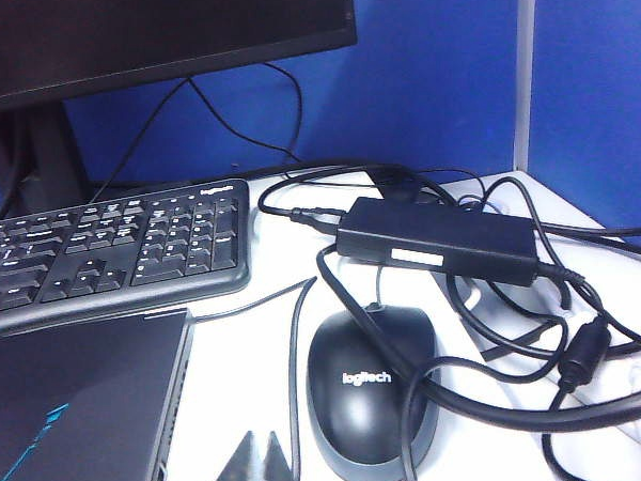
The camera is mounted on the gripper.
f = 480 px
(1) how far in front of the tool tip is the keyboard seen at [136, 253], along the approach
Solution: ~25.3 cm
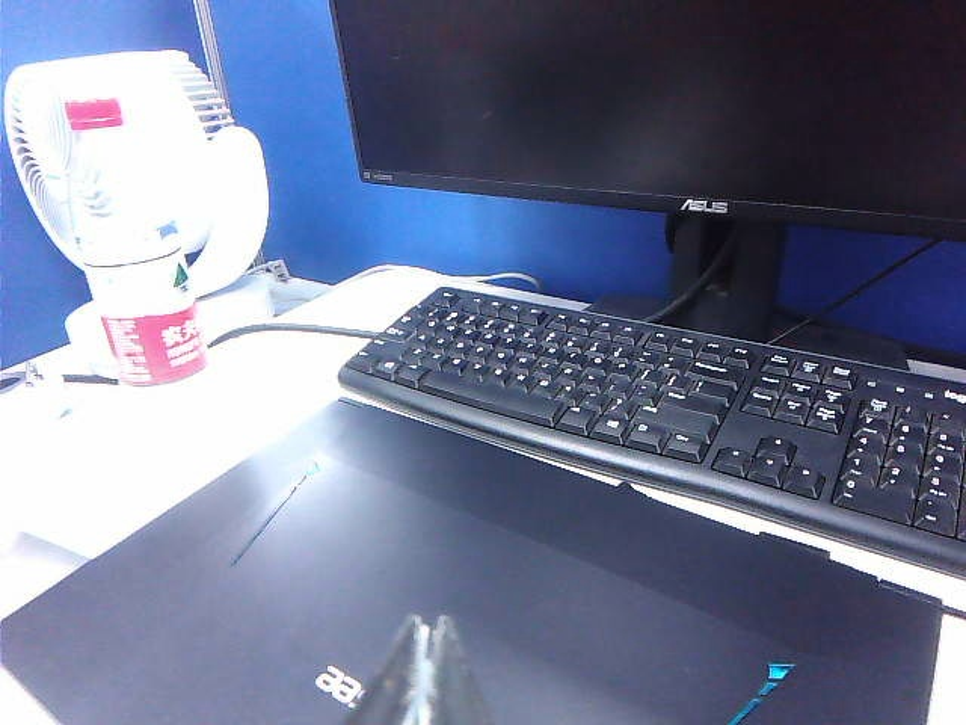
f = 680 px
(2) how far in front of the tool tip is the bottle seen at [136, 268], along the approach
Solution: ~35.3 cm
